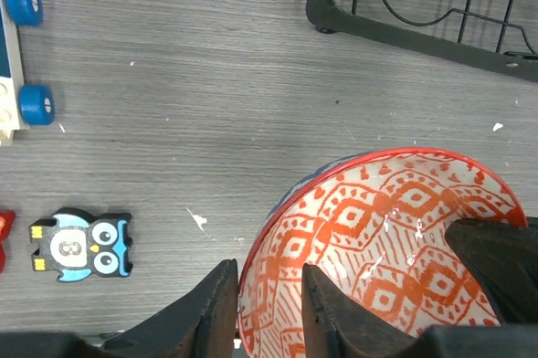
**am I lined up on the red patterned bowl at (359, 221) to within 1 inch**
Nope.

**Along the approach direction, how far is the red patterned bowl past the fingertips? In inches, please. Number only.**
1.5

